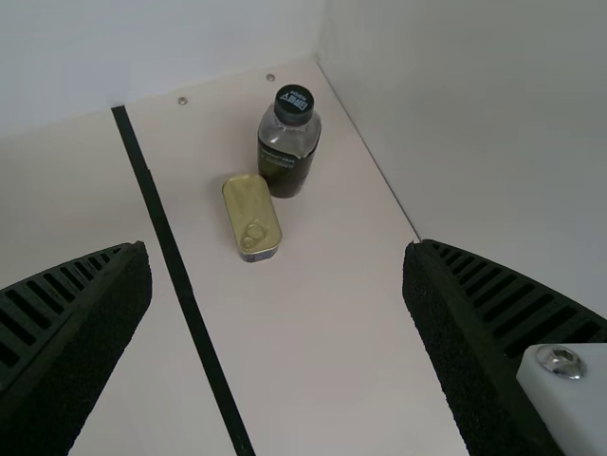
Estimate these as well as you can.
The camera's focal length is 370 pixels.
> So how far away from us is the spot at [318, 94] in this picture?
~58.4 cm
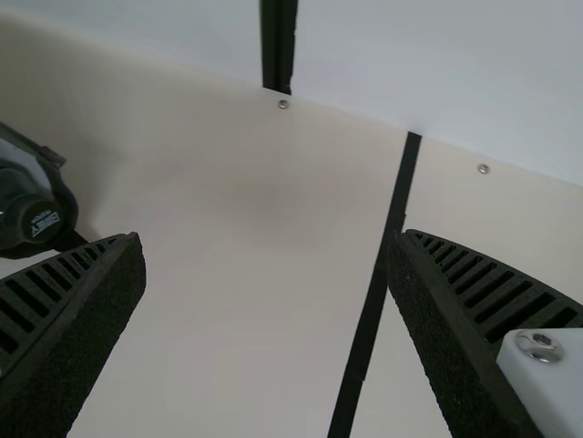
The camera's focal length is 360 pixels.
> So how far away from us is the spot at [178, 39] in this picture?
~44.4 cm
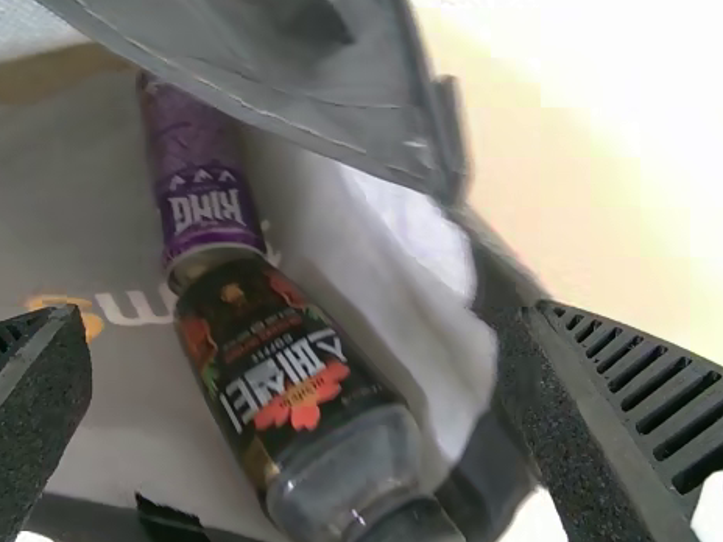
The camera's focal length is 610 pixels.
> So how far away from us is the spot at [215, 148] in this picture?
~34.1 cm
